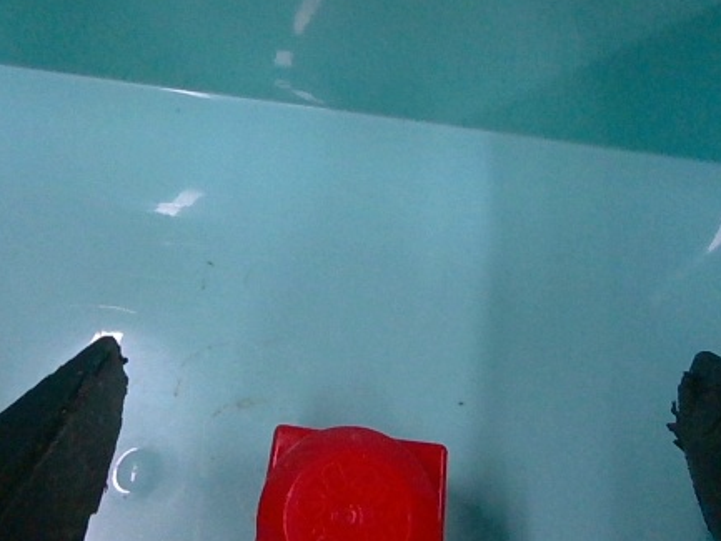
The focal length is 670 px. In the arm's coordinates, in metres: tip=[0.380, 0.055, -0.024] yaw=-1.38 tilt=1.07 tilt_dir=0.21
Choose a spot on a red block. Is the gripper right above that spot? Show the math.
Red block: at (347, 515)
Where the gripper would land: (391, 448)
Offset right in the picture ≈ -0.008 m
Offset up in the picture ≈ -0.021 m
Picture right, in the arm's axes = (cos(yaw), sin(yaw)) = (cos(-1.38), sin(-1.38)) = (0.190, -0.982)
Picture up, in the arm's axes = (-sin(yaw), cos(yaw)) = (0.982, 0.190)
Move = offset right · picture right + offset up · picture up = -0.008 · (0.190, -0.982) + (-0.021) · (0.982, 0.190) = (-0.022, 0.004) m
Goal = tip + move = (0.380, 0.055) + (-0.022, 0.004) = (0.358, 0.059) m
Distance to move = √((-0.022)² + 0.004²) = 0.022 m
Lined up (within 0.02 m)? 0.022 ≥ 0.02, so no
